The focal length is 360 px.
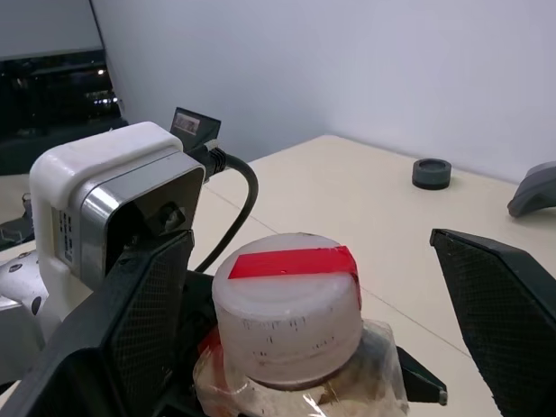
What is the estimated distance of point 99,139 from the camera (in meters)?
0.12

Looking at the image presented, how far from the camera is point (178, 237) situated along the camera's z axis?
0.09 m

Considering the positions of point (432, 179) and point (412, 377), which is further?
point (432, 179)

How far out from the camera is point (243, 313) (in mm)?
90

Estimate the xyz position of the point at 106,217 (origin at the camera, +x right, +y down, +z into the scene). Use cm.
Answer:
(-4.9, 0.3, 10.2)

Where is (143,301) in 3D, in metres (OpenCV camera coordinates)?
(-0.026, 0.018, 0.069)

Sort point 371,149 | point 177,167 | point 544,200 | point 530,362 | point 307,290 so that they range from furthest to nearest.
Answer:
1. point 371,149
2. point 544,200
3. point 177,167
4. point 307,290
5. point 530,362

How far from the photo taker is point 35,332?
15.6 centimetres

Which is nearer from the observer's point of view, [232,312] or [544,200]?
[232,312]

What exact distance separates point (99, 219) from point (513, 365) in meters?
0.11

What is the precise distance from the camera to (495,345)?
2.95 inches

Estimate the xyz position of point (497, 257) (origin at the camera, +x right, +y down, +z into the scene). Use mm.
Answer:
(47, 10, 75)

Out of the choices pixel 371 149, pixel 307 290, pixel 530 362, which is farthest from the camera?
pixel 371 149

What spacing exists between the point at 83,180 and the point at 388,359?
0.11 metres

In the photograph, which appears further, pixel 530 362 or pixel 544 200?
pixel 544 200

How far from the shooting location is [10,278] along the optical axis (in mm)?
161

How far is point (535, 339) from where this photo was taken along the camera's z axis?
0.207 ft

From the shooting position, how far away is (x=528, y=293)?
0.215 ft

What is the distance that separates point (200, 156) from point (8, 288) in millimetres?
110

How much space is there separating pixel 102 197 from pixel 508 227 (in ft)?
1.78

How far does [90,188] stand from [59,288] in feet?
0.16

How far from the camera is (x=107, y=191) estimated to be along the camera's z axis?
10.5 centimetres

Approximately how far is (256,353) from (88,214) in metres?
0.06
